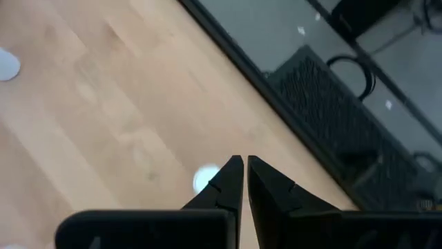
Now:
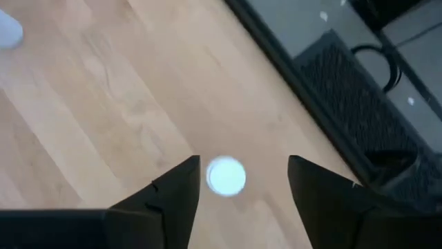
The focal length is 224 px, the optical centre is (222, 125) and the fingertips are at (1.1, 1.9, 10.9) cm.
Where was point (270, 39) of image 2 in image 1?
[245, 60]
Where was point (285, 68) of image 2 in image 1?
[261, 84]
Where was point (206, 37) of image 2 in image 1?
[189, 62]
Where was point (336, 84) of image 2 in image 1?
[314, 94]
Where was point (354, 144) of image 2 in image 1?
[327, 147]
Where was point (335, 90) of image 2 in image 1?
[313, 100]
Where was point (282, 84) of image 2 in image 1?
[260, 98]
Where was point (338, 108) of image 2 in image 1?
[317, 115]
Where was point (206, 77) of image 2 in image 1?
[190, 97]
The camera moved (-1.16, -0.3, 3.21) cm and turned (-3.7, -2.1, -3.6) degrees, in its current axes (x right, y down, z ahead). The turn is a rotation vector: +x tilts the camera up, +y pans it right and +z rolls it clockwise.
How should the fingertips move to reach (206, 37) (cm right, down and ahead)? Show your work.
Match in image 1: (189, 62)
Lens distortion: small
With the camera's turn undone = (189, 62) rotated by (3.7, 2.1, 3.6) degrees = (201, 45)
Shift in y = 45 − 37 = 8 px, too small to triangulate
Estimated depth ≈ 30.7 cm
Right of the camera = (x − centre x) × depth / focal length = (206 − 222) × 30.7 / 224 = -2.2 cm
Down from the camera = (y − centre y) × depth / focal length = (37 − 125) × 30.7 / 224 = -12.1 cm
From the fingertips = (right, down, depth) − fingertips = (-2.2, -12.1, 30.7) − (1.1, 1.9, 10.9) = (-3.3, -14.0, 19.8) cm
Would the fingertips close on that exact spot? no
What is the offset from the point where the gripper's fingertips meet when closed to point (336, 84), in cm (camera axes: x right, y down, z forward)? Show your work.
Match in image 1: (314, 94)
Lens distortion: small
With the camera's turn undone = (314, 94) rotated by (3.7, 2.1, 3.6) degrees = (327, 85)
Shift in x = 327 − 336 = -9 px, too small to triangulate
Estimated depth ≈ 31.3 cm
Right of the camera ≈ 16.2 cm
Down from the camera ≈ -5.7 cm
From the fingertips = (right, down, depth) − fingertips = (16.2, -5.7, 31.3) − (1.1, 1.9, 10.9) = (15.1, -7.6, 20.4) cm
Would the fingertips close on that exact spot? no
